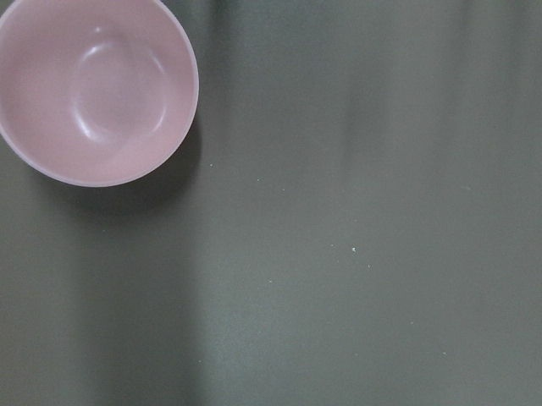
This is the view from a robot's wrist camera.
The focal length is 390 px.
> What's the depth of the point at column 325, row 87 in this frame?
Roughly 31.5 cm from the viewpoint.
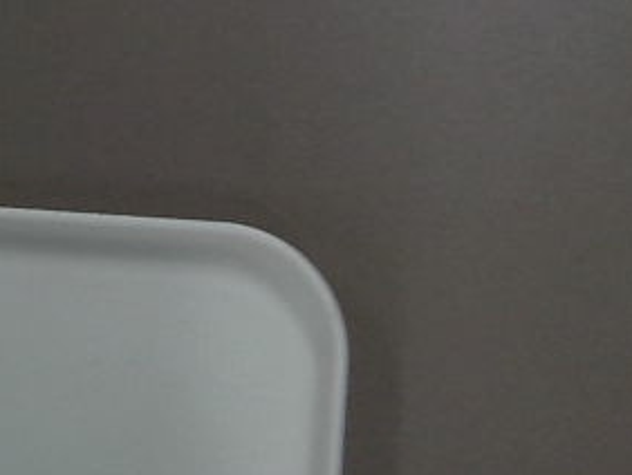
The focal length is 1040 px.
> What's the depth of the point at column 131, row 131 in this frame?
Roughly 29.3 cm from the viewpoint.
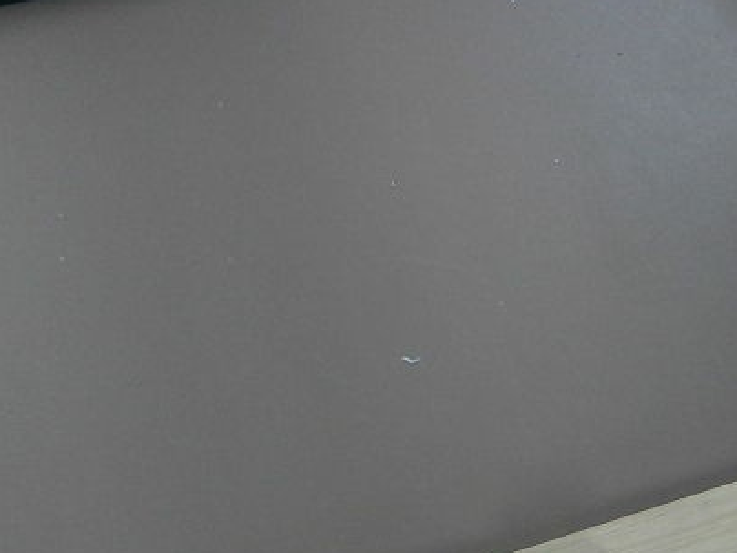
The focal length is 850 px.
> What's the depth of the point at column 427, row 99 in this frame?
Roughly 45.6 cm from the viewpoint.
